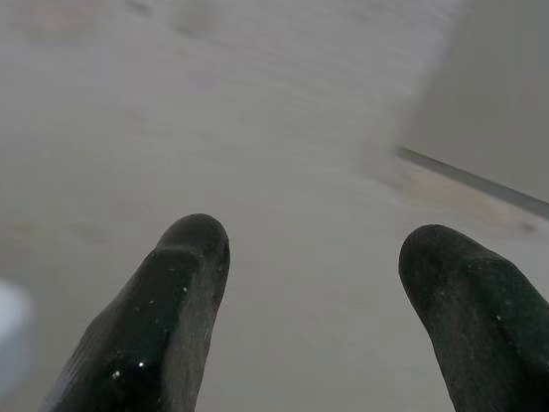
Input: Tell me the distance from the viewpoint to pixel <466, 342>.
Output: around 2.8 inches
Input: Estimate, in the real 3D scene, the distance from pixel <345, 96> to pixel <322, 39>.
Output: around 1.5 inches
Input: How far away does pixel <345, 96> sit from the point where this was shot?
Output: around 10.1 inches
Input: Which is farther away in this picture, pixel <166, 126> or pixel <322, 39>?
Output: pixel <166, 126>
